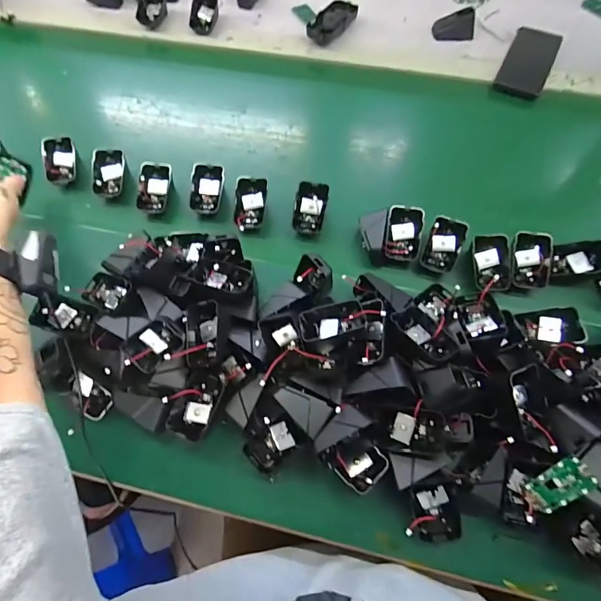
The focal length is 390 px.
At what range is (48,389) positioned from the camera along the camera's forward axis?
418 mm

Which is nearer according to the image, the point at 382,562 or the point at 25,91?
the point at 382,562

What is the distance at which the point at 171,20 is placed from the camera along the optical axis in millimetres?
719

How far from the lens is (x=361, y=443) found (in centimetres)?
40.8

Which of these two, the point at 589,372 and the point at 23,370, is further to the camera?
the point at 589,372

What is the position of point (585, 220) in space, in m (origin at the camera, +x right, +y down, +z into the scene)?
(0.539, -0.153, 0.763)

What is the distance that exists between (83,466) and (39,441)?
0.605ft

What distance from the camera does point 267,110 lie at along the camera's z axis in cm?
110.1

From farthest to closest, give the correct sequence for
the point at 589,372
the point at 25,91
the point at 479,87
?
the point at 25,91 > the point at 479,87 > the point at 589,372

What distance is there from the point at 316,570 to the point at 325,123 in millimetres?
1033

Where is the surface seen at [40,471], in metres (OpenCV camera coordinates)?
(-0.166, 0.109, 0.242)

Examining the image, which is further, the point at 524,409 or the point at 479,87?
the point at 479,87

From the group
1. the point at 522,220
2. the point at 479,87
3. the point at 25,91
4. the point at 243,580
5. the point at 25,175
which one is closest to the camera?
the point at 243,580

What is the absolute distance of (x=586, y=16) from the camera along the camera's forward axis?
766 millimetres

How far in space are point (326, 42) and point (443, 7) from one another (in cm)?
26.1

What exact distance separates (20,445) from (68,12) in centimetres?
85.1

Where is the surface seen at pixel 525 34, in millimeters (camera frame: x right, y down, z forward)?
(385, -458, 685)

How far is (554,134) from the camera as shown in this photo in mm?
768

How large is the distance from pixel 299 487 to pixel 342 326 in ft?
0.594

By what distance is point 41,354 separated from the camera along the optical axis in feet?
1.443

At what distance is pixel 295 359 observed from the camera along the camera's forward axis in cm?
44.7

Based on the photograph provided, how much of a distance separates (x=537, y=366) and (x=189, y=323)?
365 mm

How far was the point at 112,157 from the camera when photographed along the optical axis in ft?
1.828
